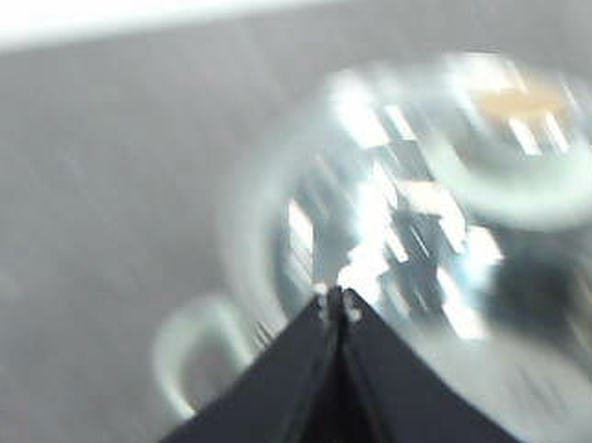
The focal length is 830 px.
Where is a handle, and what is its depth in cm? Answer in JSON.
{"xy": [206, 320], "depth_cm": 33.2}
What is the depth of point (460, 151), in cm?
31.9
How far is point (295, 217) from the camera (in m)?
0.390
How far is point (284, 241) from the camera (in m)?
0.370
